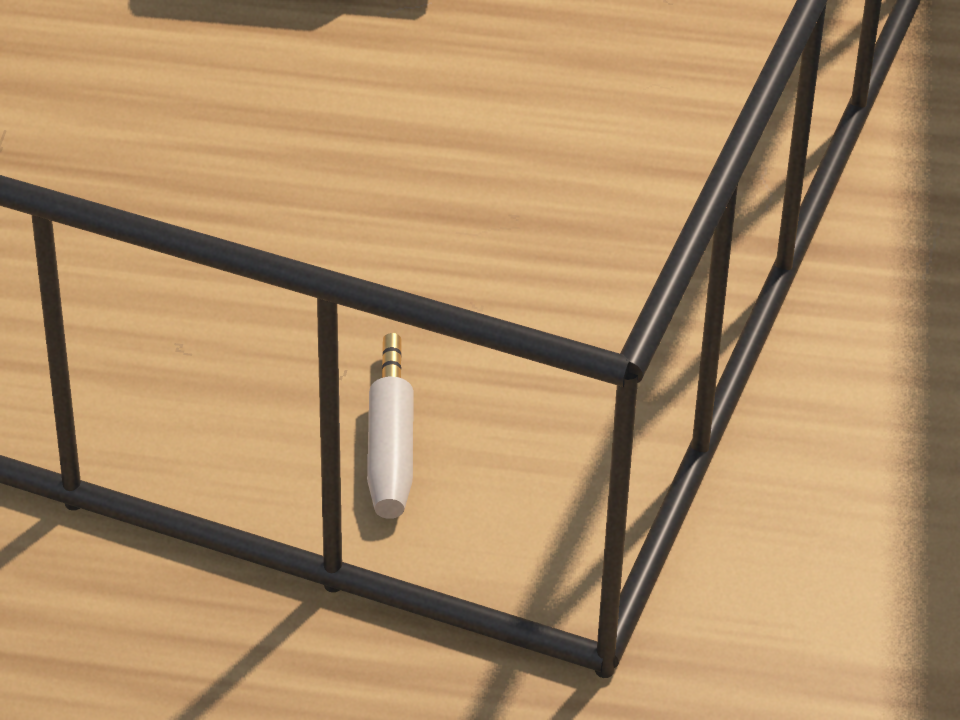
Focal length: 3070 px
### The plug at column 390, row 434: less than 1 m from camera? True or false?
true

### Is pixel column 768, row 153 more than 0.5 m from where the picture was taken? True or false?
true

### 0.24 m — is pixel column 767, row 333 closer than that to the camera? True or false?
false

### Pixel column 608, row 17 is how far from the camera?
around 0.648 m

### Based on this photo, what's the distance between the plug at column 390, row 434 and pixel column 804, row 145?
around 0.093 m

